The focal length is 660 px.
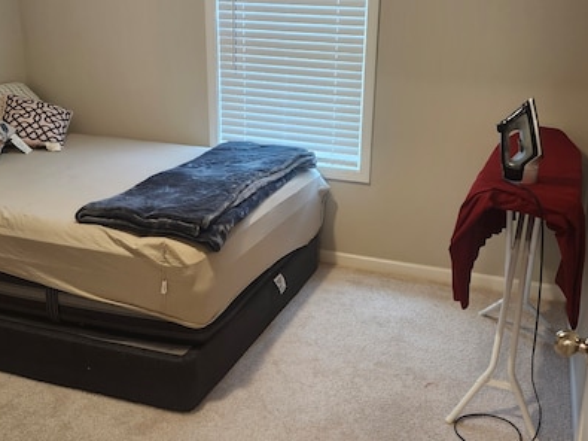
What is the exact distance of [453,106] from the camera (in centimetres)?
320

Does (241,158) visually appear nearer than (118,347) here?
No

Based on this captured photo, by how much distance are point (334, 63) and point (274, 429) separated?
6.13ft

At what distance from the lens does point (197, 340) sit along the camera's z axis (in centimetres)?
235

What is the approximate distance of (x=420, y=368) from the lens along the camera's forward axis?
2.67m

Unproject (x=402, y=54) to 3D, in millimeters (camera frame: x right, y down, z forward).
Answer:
(529, -807, 3206)

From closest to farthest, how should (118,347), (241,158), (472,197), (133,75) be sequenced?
(472,197) → (118,347) → (241,158) → (133,75)

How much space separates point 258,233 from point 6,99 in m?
1.87

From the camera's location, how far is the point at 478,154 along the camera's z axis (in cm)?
322

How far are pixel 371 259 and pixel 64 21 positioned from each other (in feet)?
7.18

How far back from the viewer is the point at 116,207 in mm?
2390

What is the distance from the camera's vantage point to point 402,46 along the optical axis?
10.5 feet

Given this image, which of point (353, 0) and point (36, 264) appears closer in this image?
point (36, 264)

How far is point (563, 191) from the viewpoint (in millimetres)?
1992

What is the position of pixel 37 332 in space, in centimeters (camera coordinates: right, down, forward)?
(-94, 41, 248)

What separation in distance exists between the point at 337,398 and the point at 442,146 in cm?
143

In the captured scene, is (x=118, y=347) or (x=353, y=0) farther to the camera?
(x=353, y=0)

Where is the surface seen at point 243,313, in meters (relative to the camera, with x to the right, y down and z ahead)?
(-0.20, 0.37, 2.65)

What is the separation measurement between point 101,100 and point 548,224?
281cm

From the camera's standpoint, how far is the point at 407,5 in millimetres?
3135

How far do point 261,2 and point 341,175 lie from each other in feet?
3.21

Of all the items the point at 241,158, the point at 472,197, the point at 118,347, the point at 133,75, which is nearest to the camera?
the point at 472,197

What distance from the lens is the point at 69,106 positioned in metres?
3.98
